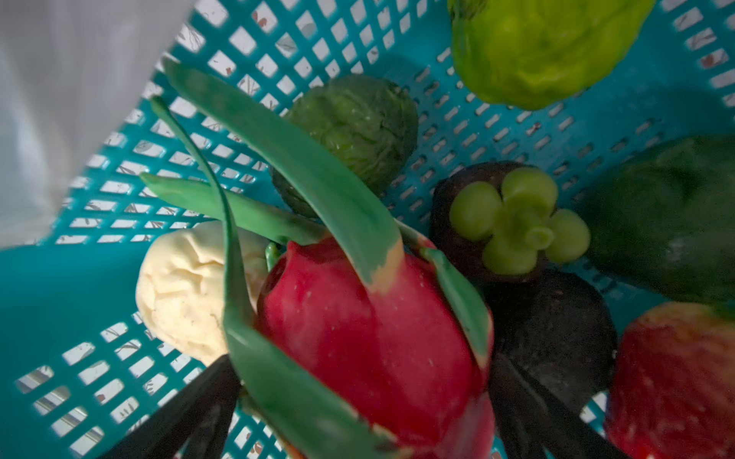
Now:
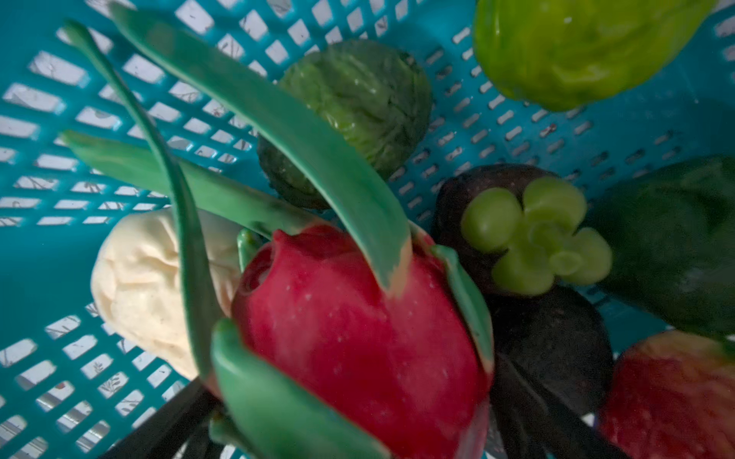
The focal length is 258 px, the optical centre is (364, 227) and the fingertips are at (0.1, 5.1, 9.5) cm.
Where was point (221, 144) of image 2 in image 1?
[242, 166]
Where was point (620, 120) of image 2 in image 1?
[601, 114]
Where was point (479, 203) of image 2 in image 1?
[462, 197]
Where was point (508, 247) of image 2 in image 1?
[493, 233]
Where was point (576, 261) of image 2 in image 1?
[548, 236]
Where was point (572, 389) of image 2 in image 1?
[577, 366]
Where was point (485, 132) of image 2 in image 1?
[475, 136]
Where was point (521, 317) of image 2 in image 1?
[522, 301]
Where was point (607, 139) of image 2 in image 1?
[591, 132]
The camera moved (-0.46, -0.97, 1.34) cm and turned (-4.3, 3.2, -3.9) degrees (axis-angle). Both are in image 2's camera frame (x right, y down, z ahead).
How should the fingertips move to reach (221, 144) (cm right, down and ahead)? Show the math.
Match in image 1: (242, 166)
Lens distortion: small
With the camera's turn undone = (242, 166) rotated by (4.3, -3.2, 3.9) degrees = (226, 134)
Parallax in y = 134 − 144 = -10 px
Pixels from centre = 134 − 227 = -93 px
Depth = (focal length × move down − pixels from centre × move ahead) ÷ parallax = (258 × (-0.97) − (-93) × 1.34) ÷ (-10) = (-250.26 − (-124.62)) ÷ (-10) = -125.64 ÷ (-10) = 12.6 cm
Right of the camera ≈ -7.0 cm
Down from the camera ≈ -3.7 cm
Offset = (right, down, depth) − fingertips = (-7.0, -3.7, 12.6) − (0.1, 5.1, 9.5) = (-7.1, -8.8, 3.1) cm
Between the fingers? no
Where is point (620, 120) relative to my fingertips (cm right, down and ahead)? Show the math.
Match in image 1: (601, 114)
Lens distortion: small
With the camera's turn undone = (601, 114) rotated by (4.3, -3.2, 3.9) degrees = (590, 112)
Parallax in x = 590 − 620 = -30 px
Pixels from centre = 590 − 364 = 226 px
Depth = (focal length × move right − pixels from centre × move ahead) ÷ parallax = (258 × (-0.46) − 226 × 1.34) ÷ (-30) = (-118.68 − 302.84) ÷ (-30) = -421.52 ÷ (-30) = 14.1 cm
Right of the camera ≈ 14.1 cm
Down from the camera ≈ -5.5 cm
Offset = (right, down, depth) − fingertips = (14.1, -5.5, 14.1) − (0.1, 5.1, 9.5) = (14.0, -10.6, 4.6) cm
Between the fingers? no
